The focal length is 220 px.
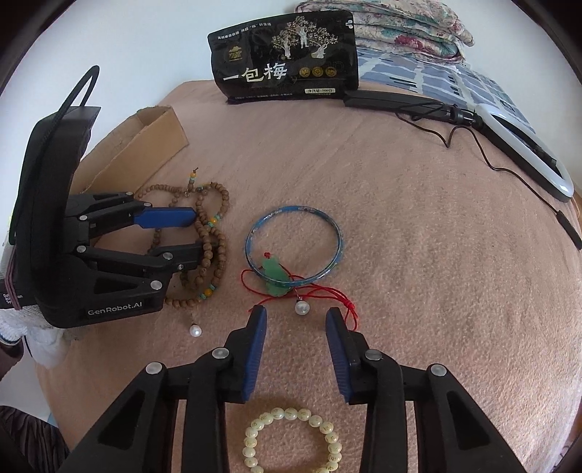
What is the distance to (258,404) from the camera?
110 millimetres

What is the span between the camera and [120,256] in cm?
10.5

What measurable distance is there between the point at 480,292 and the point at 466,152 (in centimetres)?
19.0

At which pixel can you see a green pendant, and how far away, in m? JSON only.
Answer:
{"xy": [275, 277], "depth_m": 0.148}

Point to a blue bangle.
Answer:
(293,246)

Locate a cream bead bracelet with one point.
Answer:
[291, 442]

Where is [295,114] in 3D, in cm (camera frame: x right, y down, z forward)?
(0.4, -19.1, 26.7)

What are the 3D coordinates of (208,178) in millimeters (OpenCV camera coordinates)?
(-89, -79, 217)

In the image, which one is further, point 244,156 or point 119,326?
point 244,156

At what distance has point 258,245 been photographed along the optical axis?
165 millimetres

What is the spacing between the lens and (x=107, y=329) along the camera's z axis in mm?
145

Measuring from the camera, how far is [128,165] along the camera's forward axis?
200 millimetres

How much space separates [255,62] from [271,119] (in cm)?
12.1

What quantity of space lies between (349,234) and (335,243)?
13mm

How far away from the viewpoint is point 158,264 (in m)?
0.119

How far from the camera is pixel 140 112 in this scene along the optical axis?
270 mm

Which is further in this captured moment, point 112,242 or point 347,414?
point 112,242

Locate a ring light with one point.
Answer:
[524,153]

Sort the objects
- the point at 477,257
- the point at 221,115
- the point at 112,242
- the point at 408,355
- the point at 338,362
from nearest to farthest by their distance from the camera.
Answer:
the point at 338,362
the point at 408,355
the point at 477,257
the point at 112,242
the point at 221,115

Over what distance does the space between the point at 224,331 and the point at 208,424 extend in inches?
3.74

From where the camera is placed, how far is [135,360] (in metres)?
0.129
